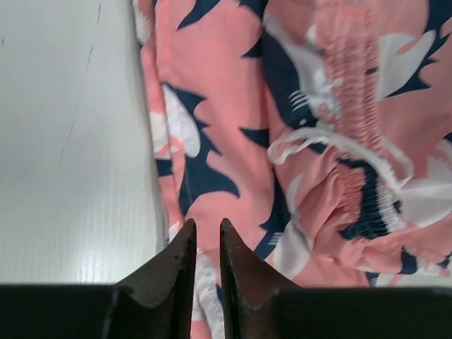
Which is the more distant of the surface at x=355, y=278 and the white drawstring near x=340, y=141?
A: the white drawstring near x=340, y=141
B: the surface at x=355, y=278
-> B
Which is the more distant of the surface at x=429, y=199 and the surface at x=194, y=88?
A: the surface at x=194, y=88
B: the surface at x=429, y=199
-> B
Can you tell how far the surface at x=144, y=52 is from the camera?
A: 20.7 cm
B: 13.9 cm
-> A
